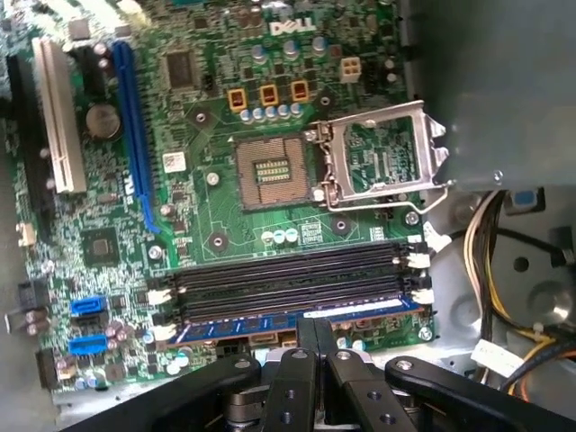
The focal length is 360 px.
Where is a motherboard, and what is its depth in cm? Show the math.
Location: (222, 162)
Opposite edges: (15, 196), (420, 196)
Span in the image = 420 − 15 = 405 px
Actual span ≈ 24.7 cm
Depth = focal length × actual span / span in the image = 360 × 24.7 / 405 = 22.0 cm
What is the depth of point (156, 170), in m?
0.214
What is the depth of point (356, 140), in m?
0.214
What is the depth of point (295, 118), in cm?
21.3
